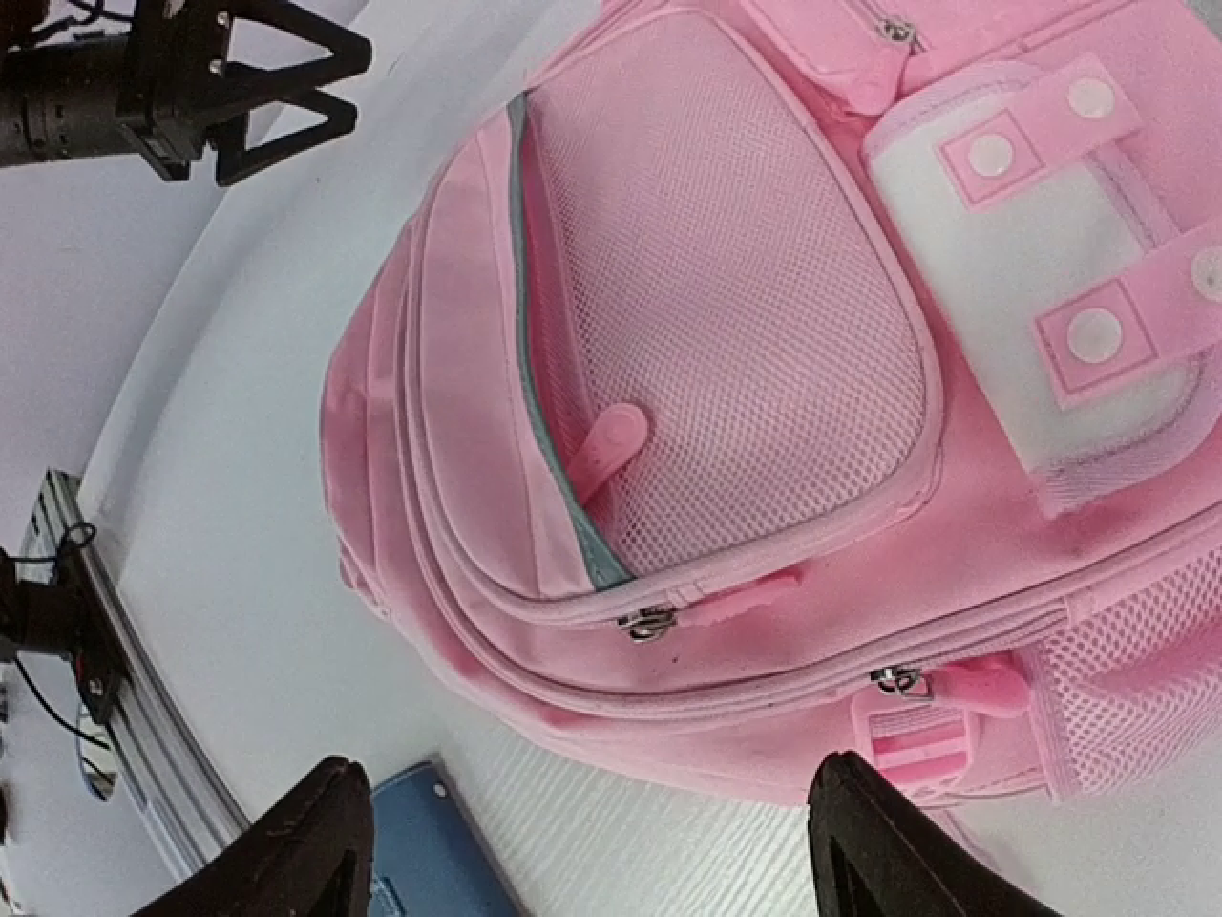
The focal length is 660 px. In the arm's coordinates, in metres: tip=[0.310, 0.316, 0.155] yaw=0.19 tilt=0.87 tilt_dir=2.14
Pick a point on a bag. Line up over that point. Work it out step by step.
Bag: at (774, 405)
Spot straight below the gripper: (730, 736)
Gap right in the picture: about 0.023 m
Gap up in the picture: about 0.080 m
Picture right, in the arm's axes = (cos(yaw), sin(yaw)) = (cos(0.19), sin(0.19)) = (0.982, 0.189)
Picture up, in the arm's axes = (-sin(yaw), cos(yaw)) = (-0.189, 0.982)
Move = gap right * picture right + gap up * picture up = 0.023 * (0.982, 0.189) + 0.080 * (-0.189, 0.982) = (0.007, 0.083) m
Target = tip + move = (0.310, 0.316) + (0.007, 0.083) = (0.317, 0.399) m
Length of the move = sqrt(0.007^2 + 0.083^2) = 0.083 m
Lined up before moving (within 0.02 m)? 0.083 >= 0.02, so no
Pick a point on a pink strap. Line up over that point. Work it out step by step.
Pink strap: at (1075, 109)
Spot straight below the gripper: (730, 736)
Gap right in the picture: about 0.123 m
Gap up in the picture: about 0.149 m
Picture right, in the arm's axes = (cos(yaw), sin(yaw)) = (cos(0.19), sin(0.19)) = (0.982, 0.189)
Picture up, in the arm's axes = (-sin(yaw), cos(yaw)) = (-0.189, 0.982)
Move = gap right * picture right + gap up * picture up = 0.123 * (0.982, 0.189) + 0.149 * (-0.189, 0.982) = (0.093, 0.170) m
Target = tip + move = (0.310, 0.316) + (0.093, 0.170) = (0.403, 0.486) m
Length of the move = sqrt(0.093^2 + 0.170^2) = 0.194 m
Lined up before moving (within 0.02 m)? 0.194 >= 0.02, so no
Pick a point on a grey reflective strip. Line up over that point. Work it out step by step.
Grey reflective strip: at (604, 568)
Spot straight below the gripper: (730, 736)
Gap right in the picture: about -0.021 m
Gap up in the picture: about 0.044 m
Picture right, in the arm's axes = (cos(yaw), sin(yaw)) = (cos(0.19), sin(0.19)) = (0.982, 0.189)
Picture up, in the arm's axes = (-sin(yaw), cos(yaw)) = (-0.189, 0.982)
Move = gap right * picture right + gap up * picture up = -0.021 * (0.982, 0.189) + 0.044 * (-0.189, 0.982) = (-0.029, 0.039) m
Target = tip + move = (0.310, 0.316) + (-0.029, 0.039) = (0.281, 0.355) m
Length of the move = sqrt((-0.029)^2 + 0.039^2) = 0.049 m
Lined up before moving (within 0.02 m)? 0.049 >= 0.02, so no
